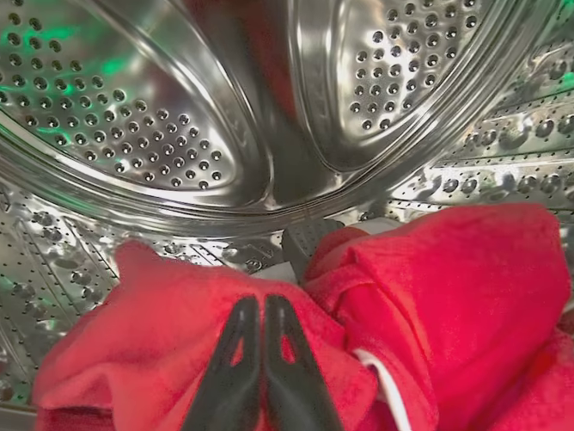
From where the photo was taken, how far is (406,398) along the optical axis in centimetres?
10.5

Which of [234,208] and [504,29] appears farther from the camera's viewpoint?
[234,208]

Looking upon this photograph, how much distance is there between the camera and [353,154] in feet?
1.333

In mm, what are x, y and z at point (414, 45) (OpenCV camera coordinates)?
(106, -140, 364)

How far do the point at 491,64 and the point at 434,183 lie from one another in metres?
0.103

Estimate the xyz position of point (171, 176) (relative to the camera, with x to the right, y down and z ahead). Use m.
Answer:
(-0.113, -0.037, 0.416)

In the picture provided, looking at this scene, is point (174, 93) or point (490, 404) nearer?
point (490, 404)

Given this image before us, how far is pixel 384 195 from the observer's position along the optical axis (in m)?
0.416

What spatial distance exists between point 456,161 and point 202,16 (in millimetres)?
235

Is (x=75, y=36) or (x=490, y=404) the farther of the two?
(x=75, y=36)

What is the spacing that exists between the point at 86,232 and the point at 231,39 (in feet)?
0.679

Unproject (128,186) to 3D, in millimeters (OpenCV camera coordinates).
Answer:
(-156, -28, 415)

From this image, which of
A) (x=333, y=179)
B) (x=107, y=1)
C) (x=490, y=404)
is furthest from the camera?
(x=333, y=179)

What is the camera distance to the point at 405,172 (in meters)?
0.407

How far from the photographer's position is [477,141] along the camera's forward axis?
0.354 m

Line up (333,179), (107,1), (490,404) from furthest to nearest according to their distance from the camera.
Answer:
(333,179), (107,1), (490,404)

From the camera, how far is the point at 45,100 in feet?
1.200

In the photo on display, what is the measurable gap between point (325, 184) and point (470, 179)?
0.135m

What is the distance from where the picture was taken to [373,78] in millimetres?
373

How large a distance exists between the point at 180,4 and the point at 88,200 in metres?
0.193

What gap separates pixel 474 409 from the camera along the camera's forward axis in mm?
119

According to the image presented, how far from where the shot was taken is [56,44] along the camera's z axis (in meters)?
0.342

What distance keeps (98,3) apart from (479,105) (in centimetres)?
31.1
